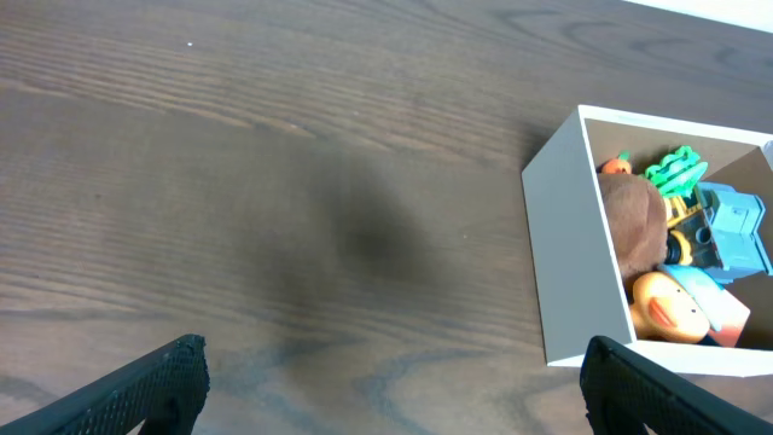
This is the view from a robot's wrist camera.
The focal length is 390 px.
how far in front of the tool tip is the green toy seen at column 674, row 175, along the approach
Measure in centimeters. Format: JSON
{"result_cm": 24.2}
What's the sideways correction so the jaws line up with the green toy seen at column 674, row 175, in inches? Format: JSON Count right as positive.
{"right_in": 9.5}
